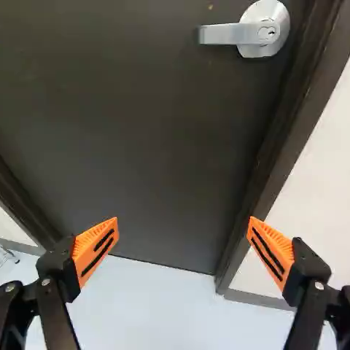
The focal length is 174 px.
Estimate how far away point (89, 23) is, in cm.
33.7
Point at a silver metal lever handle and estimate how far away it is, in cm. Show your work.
Position in the image: (225, 34)
Endpoints: (198, 29), (289, 29)
Apparent span = 289 - 198 = 91 px
Actual span ≈ 14.1 cm
Depth = focal length × actual span / apparent span = 174 × 14.1 / 91 = 27.0 cm
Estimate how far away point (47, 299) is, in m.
0.094
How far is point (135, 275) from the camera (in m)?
0.924
